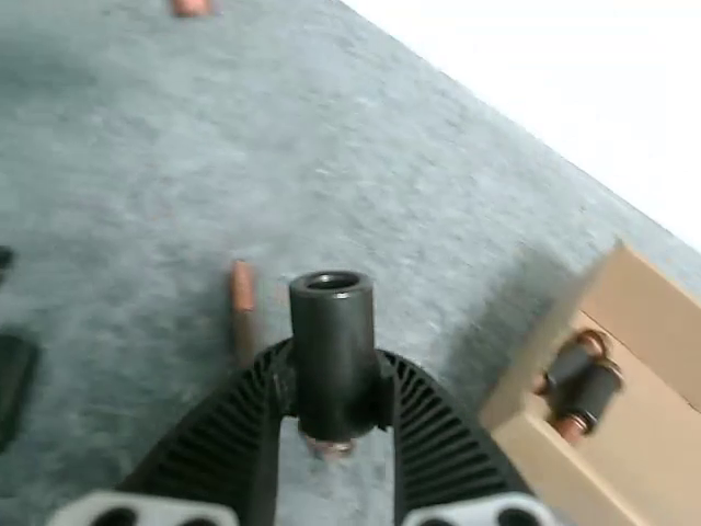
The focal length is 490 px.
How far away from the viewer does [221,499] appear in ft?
0.252

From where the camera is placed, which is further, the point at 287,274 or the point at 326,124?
the point at 326,124

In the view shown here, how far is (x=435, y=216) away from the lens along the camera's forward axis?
0.307m

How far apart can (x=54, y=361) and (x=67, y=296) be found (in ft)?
0.088

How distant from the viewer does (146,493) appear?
7.5 centimetres

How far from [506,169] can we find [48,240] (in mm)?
303

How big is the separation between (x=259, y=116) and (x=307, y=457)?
0.663ft

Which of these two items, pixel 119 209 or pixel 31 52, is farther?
pixel 31 52

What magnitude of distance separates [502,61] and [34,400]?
0.400 m

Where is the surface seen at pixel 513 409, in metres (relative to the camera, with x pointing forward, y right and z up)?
(0.179, 0.054, -0.053)

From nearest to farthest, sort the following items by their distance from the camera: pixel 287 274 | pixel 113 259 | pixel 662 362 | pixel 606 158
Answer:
pixel 113 259
pixel 287 274
pixel 662 362
pixel 606 158

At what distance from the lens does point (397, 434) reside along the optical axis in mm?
96

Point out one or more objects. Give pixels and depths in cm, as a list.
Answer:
- black sleeve [331,317]: 11.0 cm

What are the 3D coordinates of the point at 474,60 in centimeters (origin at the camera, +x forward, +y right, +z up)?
(42.4, 9.5, 17.3)

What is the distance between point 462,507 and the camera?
0.075 m

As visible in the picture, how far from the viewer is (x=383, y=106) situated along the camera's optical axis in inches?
14.29

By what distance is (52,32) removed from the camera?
273 mm

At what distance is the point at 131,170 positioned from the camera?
235 mm
